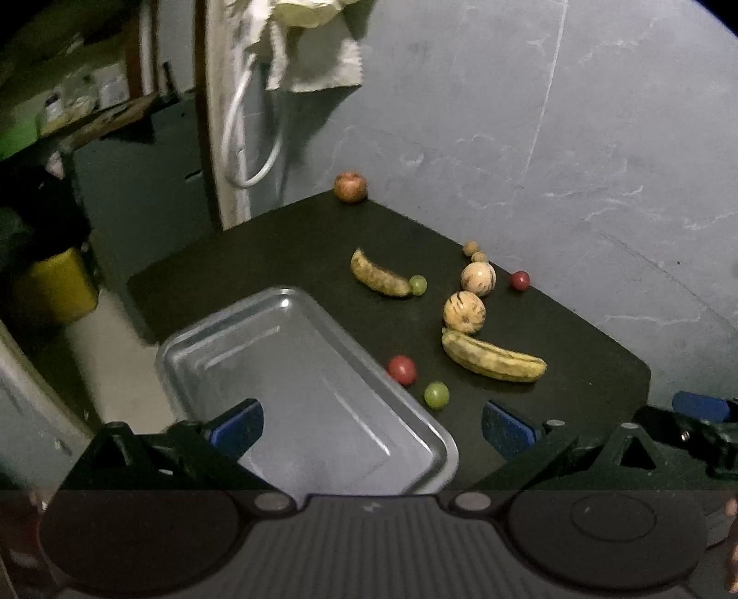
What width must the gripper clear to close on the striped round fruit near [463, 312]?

About 53 millimetres across.

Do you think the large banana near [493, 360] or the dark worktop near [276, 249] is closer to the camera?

The nearer one is the large banana.

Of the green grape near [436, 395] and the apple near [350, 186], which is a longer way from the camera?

The apple.

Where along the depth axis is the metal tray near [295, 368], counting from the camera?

Close to 365 millimetres.

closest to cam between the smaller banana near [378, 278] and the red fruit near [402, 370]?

The red fruit, it seems.

